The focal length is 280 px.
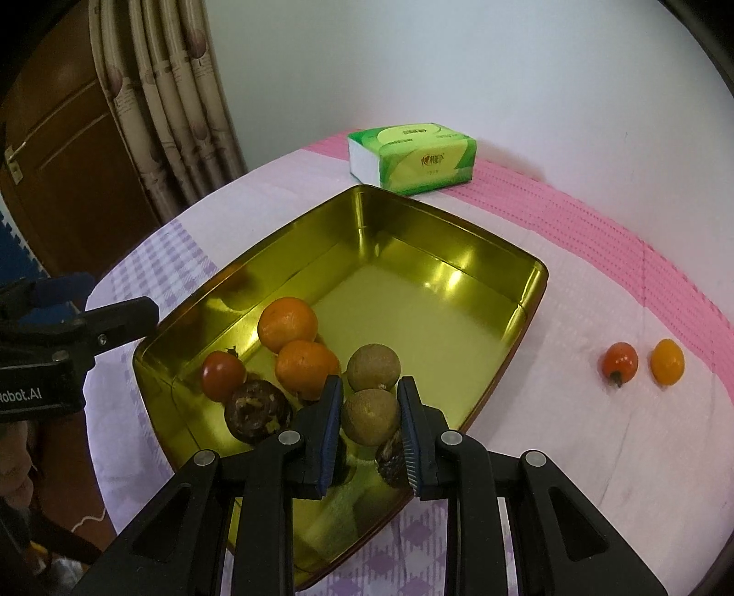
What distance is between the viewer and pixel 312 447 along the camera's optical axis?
7.5 cm

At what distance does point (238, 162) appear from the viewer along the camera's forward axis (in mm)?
934

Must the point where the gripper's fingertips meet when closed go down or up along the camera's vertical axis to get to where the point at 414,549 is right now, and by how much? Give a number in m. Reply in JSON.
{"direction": "down", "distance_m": 0.088}

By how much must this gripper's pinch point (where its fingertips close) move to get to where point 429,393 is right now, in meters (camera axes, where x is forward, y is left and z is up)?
(0.034, -0.035, -0.013)

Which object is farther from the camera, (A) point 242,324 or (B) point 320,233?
(B) point 320,233

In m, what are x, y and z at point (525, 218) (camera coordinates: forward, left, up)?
(0.271, -0.176, 0.104)

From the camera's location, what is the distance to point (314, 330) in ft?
0.576

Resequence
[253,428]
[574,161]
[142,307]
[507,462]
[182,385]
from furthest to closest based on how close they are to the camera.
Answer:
[574,161] → [182,385] → [253,428] → [142,307] → [507,462]

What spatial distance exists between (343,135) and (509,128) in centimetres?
31.1

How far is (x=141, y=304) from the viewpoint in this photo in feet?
0.324

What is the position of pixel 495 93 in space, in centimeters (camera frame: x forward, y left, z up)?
(28.3, -17.9, 31.0)

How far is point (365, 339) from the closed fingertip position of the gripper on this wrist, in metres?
0.064

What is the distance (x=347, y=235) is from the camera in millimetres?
253

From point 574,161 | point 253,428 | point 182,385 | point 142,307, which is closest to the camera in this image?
point 142,307

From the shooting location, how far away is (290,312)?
171 millimetres

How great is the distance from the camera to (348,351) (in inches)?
7.31

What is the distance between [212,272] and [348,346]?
0.166m

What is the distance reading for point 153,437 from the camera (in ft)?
0.487

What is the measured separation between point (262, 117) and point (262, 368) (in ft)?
2.814

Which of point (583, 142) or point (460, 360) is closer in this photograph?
point (460, 360)

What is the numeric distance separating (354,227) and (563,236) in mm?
229

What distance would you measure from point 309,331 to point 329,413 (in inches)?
3.44

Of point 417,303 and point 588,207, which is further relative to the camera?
point 588,207

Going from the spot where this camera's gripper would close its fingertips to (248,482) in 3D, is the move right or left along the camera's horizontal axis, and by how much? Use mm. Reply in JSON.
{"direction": "left", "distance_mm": 31}

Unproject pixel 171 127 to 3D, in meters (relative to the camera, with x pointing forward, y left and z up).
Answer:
(0.648, 0.695, 0.647)

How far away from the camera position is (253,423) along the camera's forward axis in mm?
138

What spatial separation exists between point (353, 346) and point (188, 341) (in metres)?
0.123
